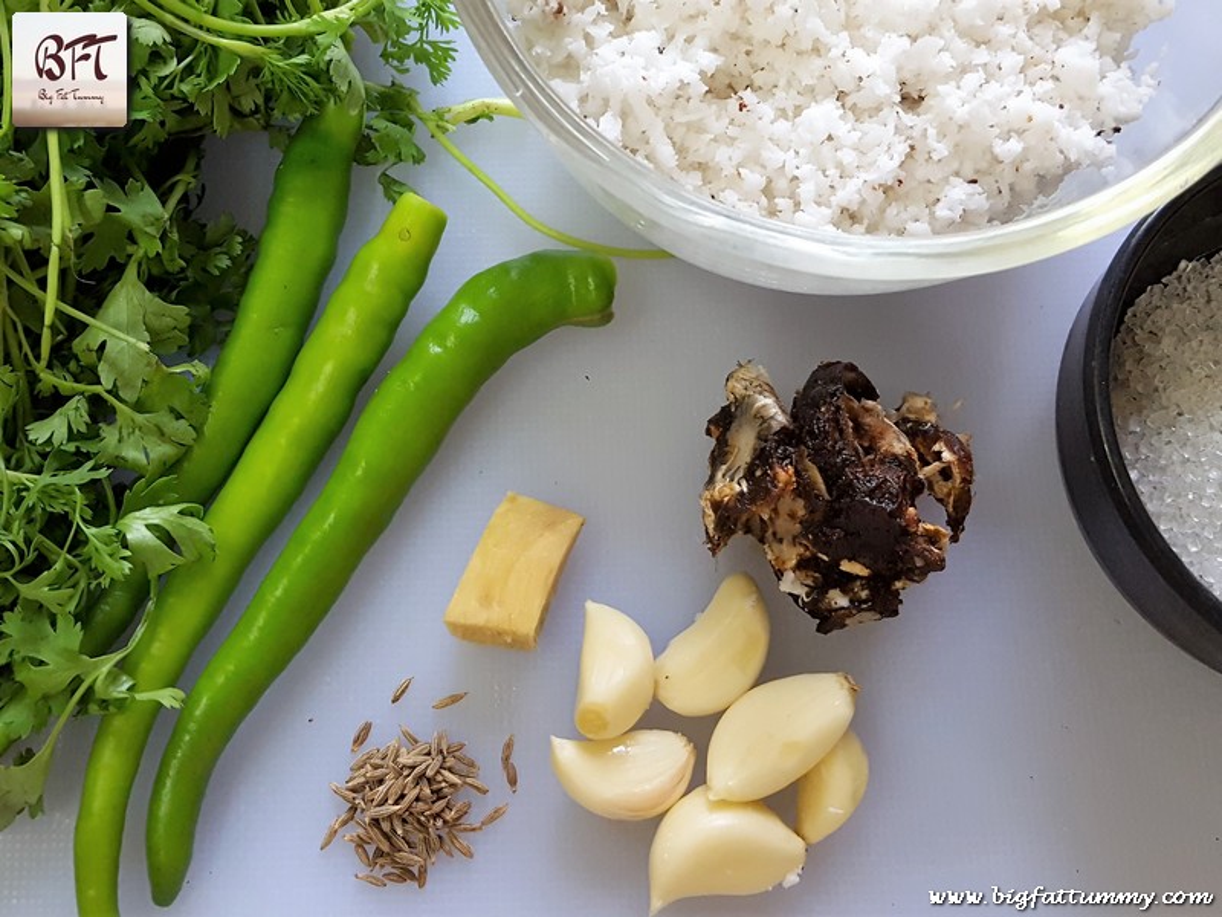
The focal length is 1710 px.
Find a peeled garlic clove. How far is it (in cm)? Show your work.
Position in the image: (778, 734)
Endpoints: (709, 786), (851, 679)
Size in pixels = √((851 − 709)² + (786 − 679)²) = 178 px
Physical size ≈ 2.5 cm
Depth = focal length × physical size / size in pixels = 1710 × 2.5 / 178 = 24.0 cm
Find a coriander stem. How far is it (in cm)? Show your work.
Position in the image: (524, 213)
Endpoints: (417, 112), (668, 255)
Size in pixels = √((668 − 417)² + (255 − 112)²) = 289 px
Physical size ≈ 4.2 cm
Depth = focal length × physical size / size in pixels = 1710 × 4.2 / 289 = 24.9 cm
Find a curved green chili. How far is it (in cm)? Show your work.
Position in the image: (361, 514)
Endpoints: (150, 881), (544, 252)
Size in pixels = √((544 − 150)² + (881 − 252)²) = 742 px
Physical size ≈ 10.6 cm
Depth = focal length × physical size / size in pixels = 1710 × 10.6 / 742 = 24.4 cm
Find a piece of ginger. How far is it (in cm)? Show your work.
Position in the image: (514, 573)
Endpoints: (477, 642), (550, 505)
Size in pixels = √((550 − 477)² + (642 − 505)²) = 155 px
Physical size ≈ 2.2 cm
Depth = focal length × physical size / size in pixels = 1710 × 2.2 / 155 = 24.3 cm
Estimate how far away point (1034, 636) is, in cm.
24.9
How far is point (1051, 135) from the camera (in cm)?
22.2
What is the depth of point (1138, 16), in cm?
22.7
